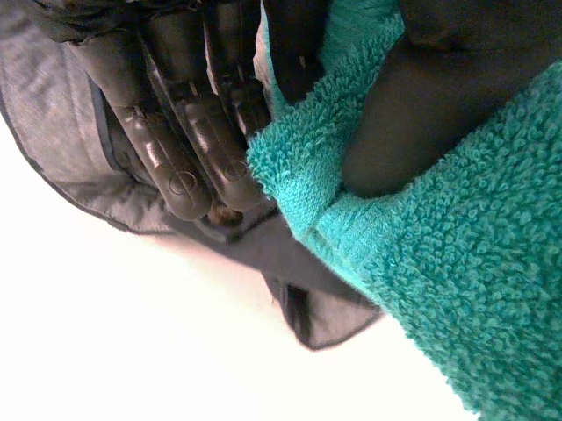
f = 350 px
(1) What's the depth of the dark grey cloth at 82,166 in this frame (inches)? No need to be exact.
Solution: 8 in
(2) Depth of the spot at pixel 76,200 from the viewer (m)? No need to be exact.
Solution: 0.21 m
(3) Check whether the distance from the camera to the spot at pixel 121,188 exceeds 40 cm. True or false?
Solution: False
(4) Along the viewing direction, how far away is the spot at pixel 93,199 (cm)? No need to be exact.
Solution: 22 cm
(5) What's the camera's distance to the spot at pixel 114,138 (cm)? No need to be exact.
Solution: 19 cm
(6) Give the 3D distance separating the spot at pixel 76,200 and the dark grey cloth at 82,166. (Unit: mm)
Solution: 31 mm
